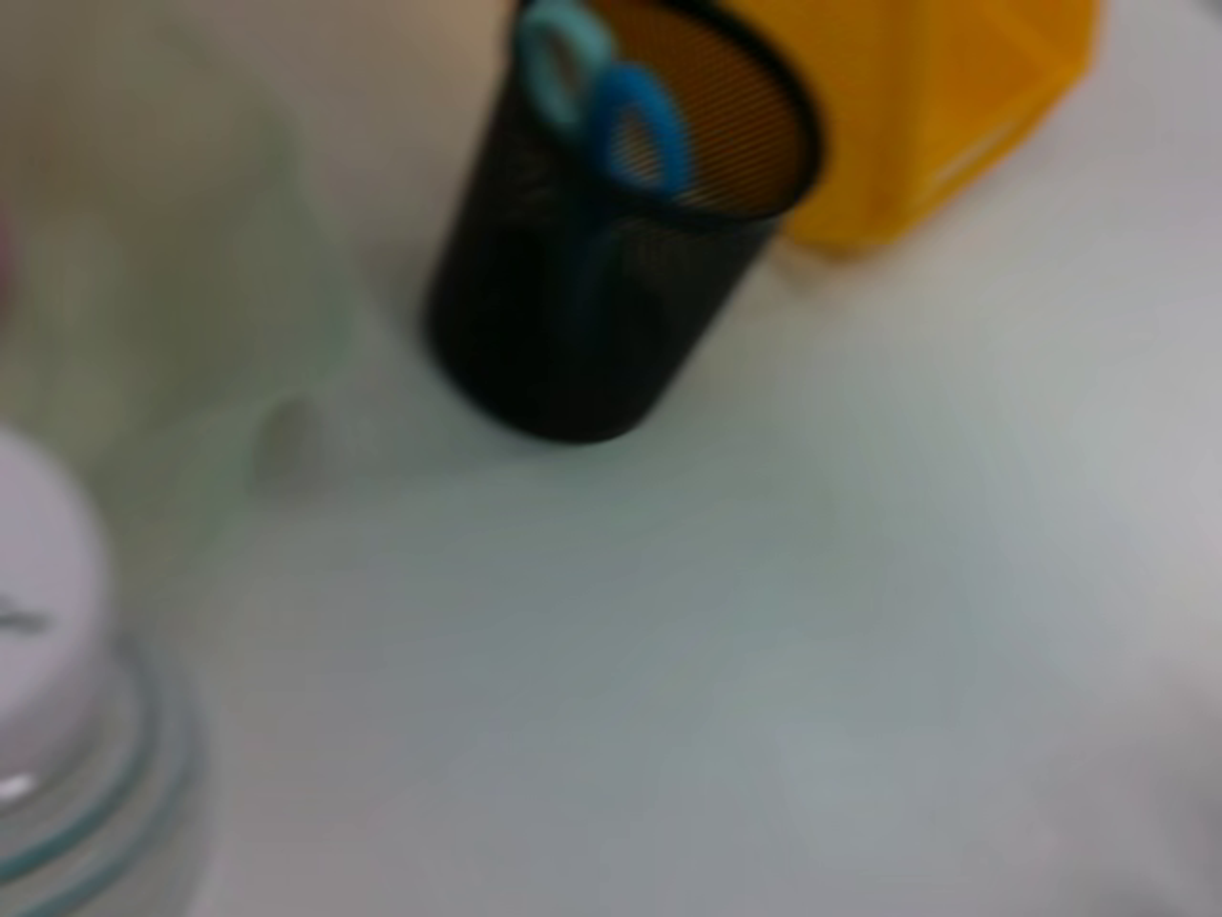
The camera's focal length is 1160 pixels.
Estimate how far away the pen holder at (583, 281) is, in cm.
28.7
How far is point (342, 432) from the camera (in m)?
0.324
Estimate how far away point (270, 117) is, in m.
0.359
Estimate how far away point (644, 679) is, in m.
0.317
